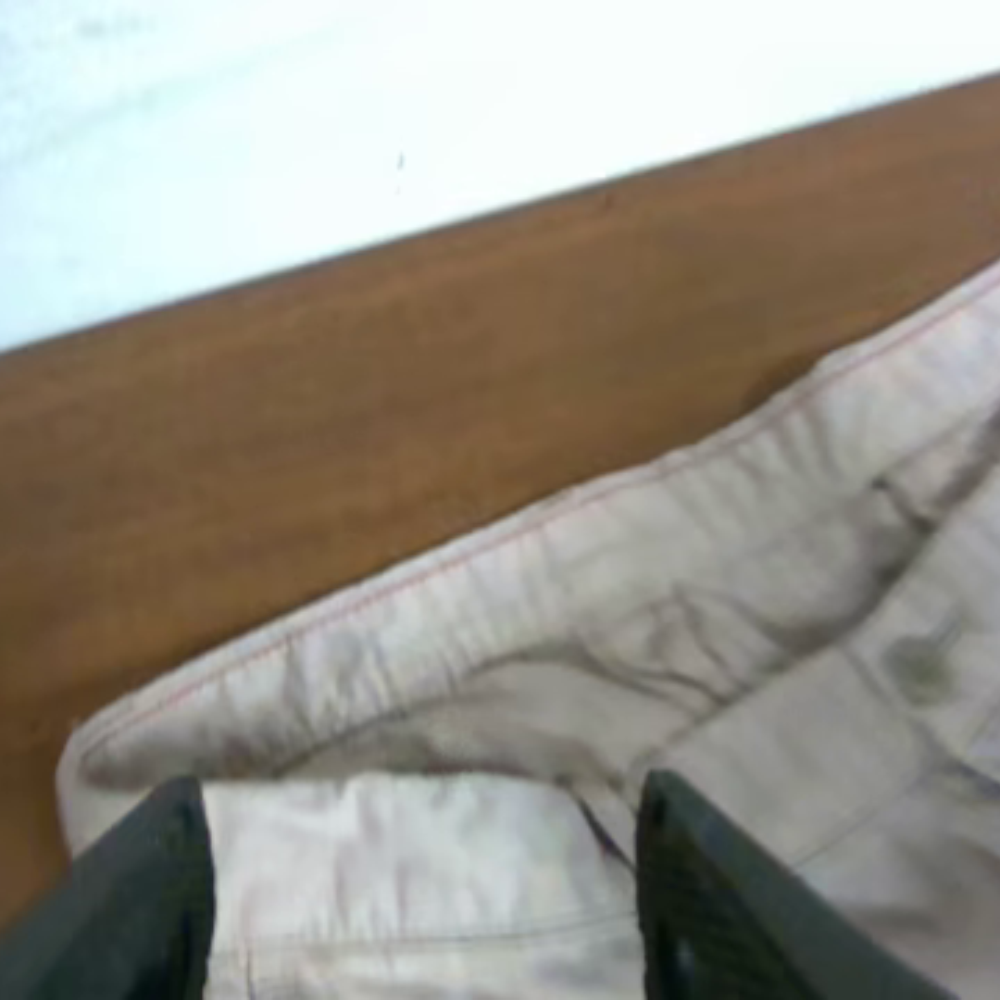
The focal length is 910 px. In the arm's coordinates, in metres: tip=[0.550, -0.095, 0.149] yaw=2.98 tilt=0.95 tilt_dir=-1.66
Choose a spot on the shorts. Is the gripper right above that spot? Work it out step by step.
Shorts: pixel (429, 876)
Going straight down, the gripper lands at: (481, 916)
Gap right in the picture ≈ -0.014 m
Gap up in the picture ≈ 0.010 m
Picture right, in the arm's axes = (cos(yaw), sin(yaw)) = (cos(2.98), sin(2.98)) = (-0.987, 0.161)
Picture up, in the arm's axes = (-sin(yaw), cos(yaw)) = (-0.161, -0.987)
Move = gap right × picture right + gap up × picture up = -0.014 × (-0.987, 0.161) + 0.010 × (-0.161, -0.987) = (0.012, -0.012) m
Goal = tip + move = (0.550, -0.095) + (0.012, -0.012) = (0.562, -0.107) m
Distance to move = √(0.012² + (-0.012)²) = 0.017 m
Lined up (within 0.02 m)? 0.017 < 0.02, so yes
